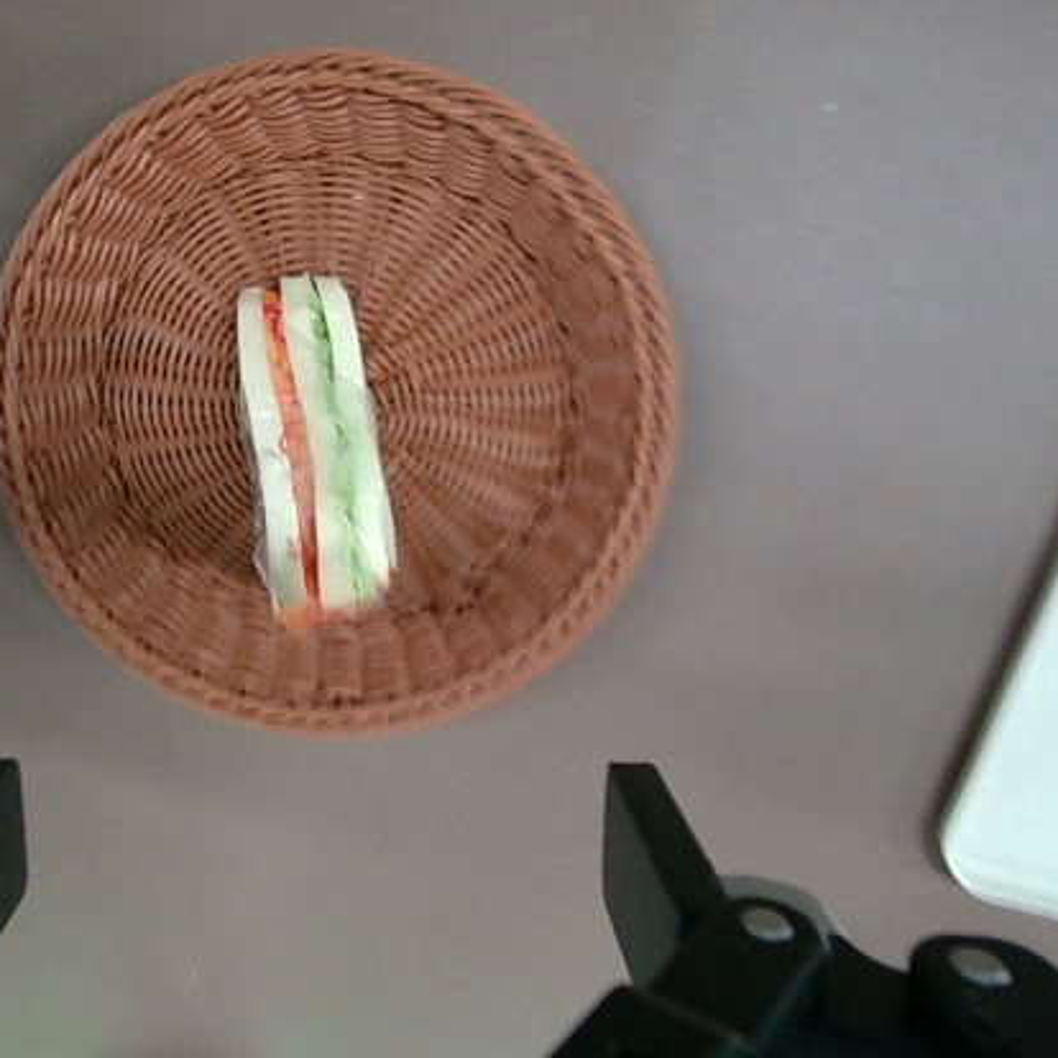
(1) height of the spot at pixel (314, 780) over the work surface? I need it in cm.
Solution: 0.0
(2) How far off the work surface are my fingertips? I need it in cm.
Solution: 31.5
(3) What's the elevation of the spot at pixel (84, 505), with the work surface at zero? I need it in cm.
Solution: 2.5
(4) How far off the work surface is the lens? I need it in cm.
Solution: 46.3
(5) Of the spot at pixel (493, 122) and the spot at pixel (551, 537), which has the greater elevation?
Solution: spot at pixel (493, 122)
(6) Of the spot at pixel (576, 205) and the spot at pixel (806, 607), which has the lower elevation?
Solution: spot at pixel (806, 607)
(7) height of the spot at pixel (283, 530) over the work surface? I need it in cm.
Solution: 10.0
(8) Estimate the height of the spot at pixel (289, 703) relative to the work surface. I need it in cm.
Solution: 4.6
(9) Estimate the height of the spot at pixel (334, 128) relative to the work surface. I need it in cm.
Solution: 2.5
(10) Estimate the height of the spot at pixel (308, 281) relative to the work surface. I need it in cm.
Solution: 2.8
